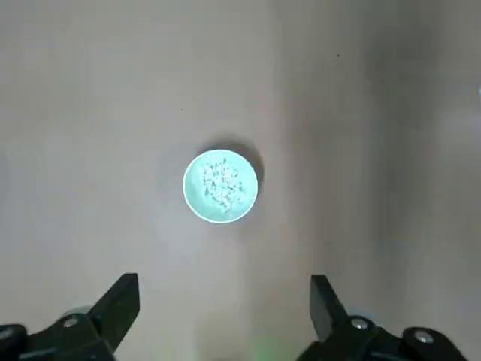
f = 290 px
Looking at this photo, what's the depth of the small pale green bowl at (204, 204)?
56.1 centimeters
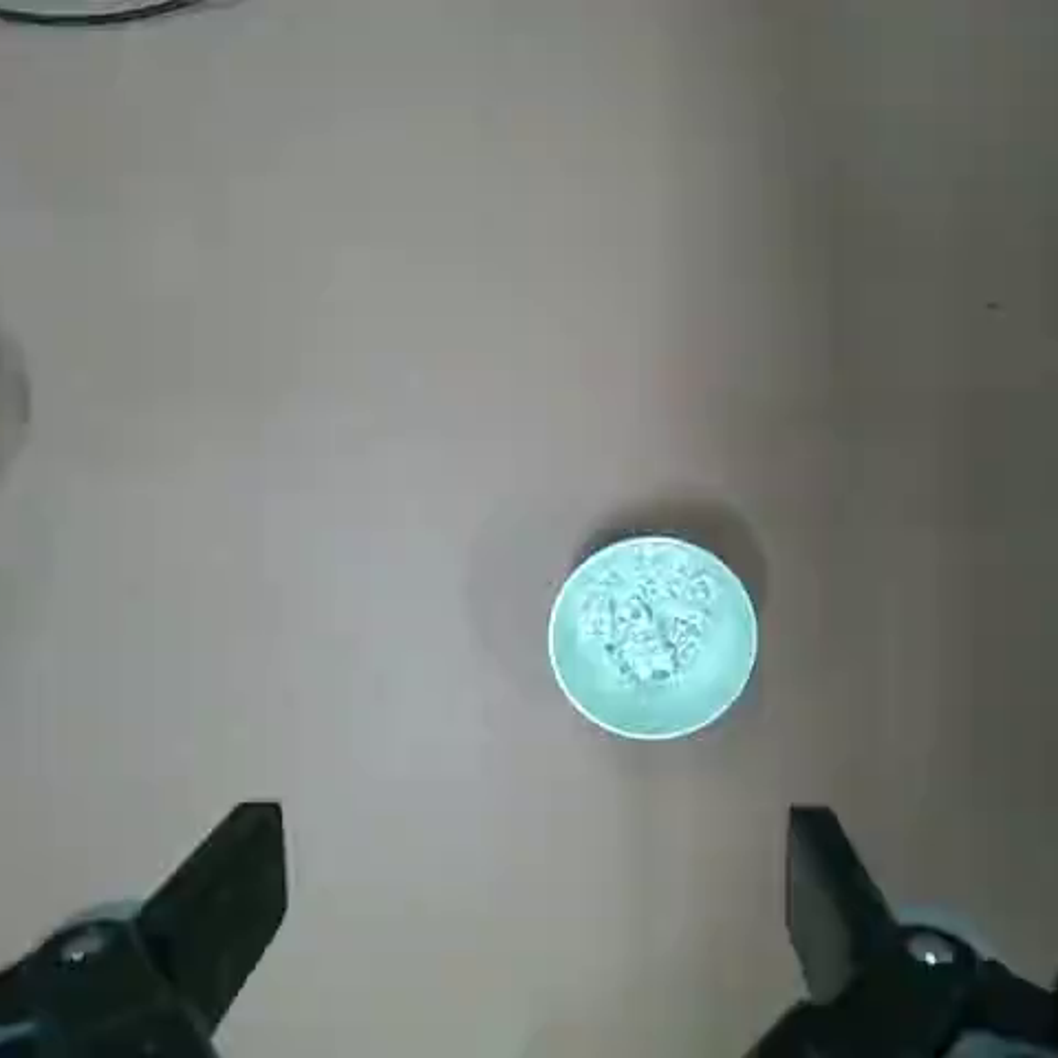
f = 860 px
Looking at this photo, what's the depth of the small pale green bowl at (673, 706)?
58.5 centimeters
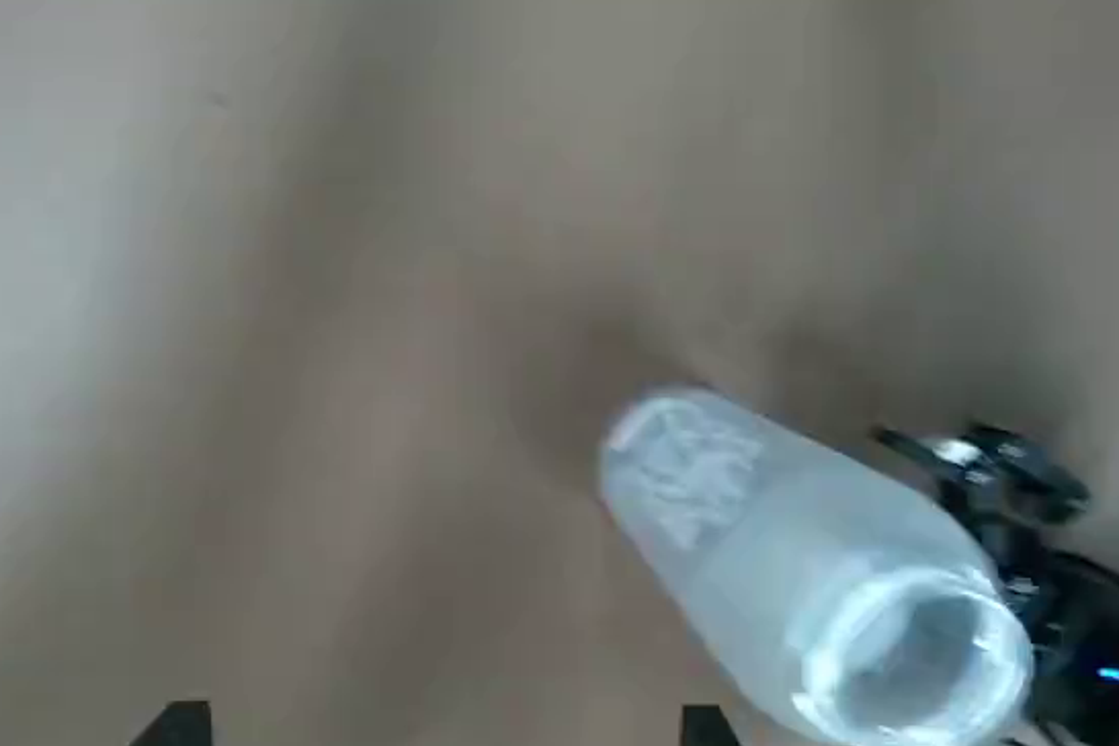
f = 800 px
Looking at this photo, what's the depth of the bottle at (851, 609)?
23.7 centimeters
